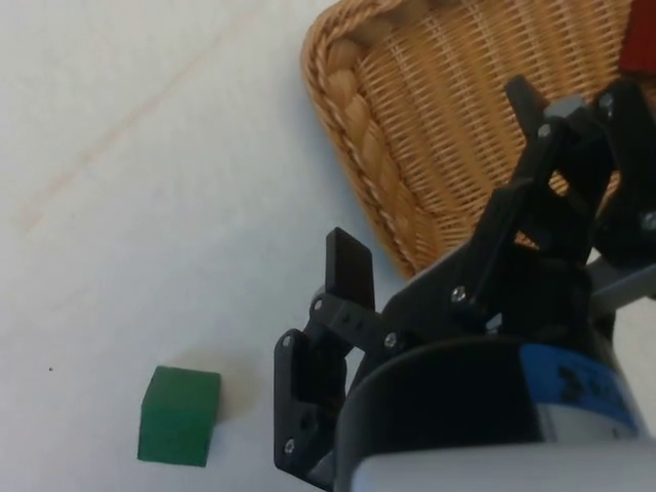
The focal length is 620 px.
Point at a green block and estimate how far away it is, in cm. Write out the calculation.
Location: (180, 400)
Opposite edges: (173, 464), (184, 369)
Span in pixels = √((184 − 173)² + (464 − 369)²) = 96 px
True span ≈ 6.8 cm
Distance = focal length × true span ÷ span in pixels = 620 × 6.8 ÷ 96 = 43.9 cm
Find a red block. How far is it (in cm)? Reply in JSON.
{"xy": [639, 51], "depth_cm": 38.3}
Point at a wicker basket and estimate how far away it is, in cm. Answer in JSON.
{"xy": [406, 76], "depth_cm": 40.0}
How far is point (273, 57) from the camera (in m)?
0.405
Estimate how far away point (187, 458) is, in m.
0.447
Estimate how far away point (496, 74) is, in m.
0.405
